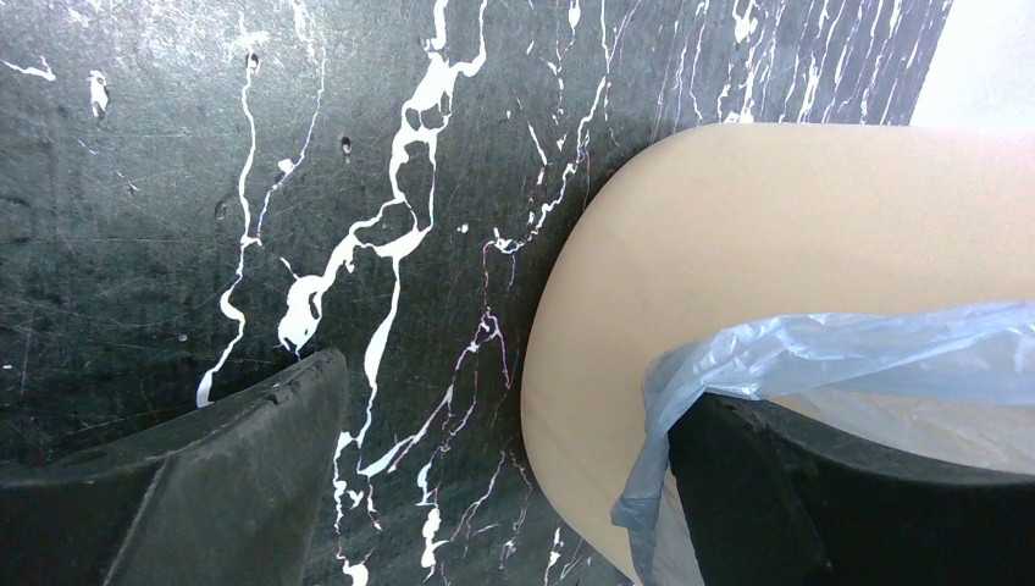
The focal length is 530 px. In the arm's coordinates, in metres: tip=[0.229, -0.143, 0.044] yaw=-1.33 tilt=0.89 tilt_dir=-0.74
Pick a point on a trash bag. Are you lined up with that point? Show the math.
Trash bag: pixel (953, 354)
Going straight down, the gripper lands at: (424, 321)
Offset right in the image ~ 0.030 m
Offset up in the image ~ 0.028 m (measured in the arm's xy plane; from this camera angle, the point appears below the landing spot)
Image right, in the arm's axes = (cos(yaw), sin(yaw)) = (cos(-1.33), sin(-1.33)) = (0.238, -0.971)
Image up, in the arm's axes = (-sin(yaw), cos(yaw)) = (0.971, 0.238)
Move = offset right * image right + offset up * image up = 0.030 * (0.238, -0.971) + 0.028 * (0.971, 0.238) = (0.034, -0.022) m
New position = tip + move = (0.229, -0.143) + (0.034, -0.022) = (0.263, -0.165) m
Distance to move = sqrt(0.034**2 + (-0.022)**2) = 0.040 m
Lined up (within 0.02 m)? 0.040 >= 0.02, so no
